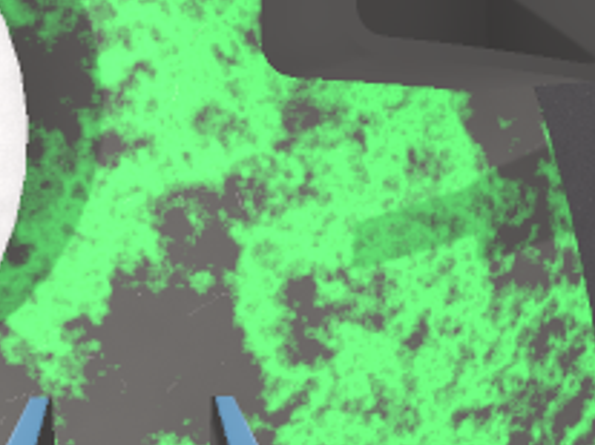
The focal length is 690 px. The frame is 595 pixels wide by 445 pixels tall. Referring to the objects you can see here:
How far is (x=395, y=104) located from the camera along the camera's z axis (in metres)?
0.25

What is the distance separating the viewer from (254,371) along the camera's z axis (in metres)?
0.25

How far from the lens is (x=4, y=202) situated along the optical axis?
0.641ft

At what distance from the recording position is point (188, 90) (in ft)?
0.74

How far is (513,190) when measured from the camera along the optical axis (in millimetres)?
273

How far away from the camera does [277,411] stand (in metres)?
0.25
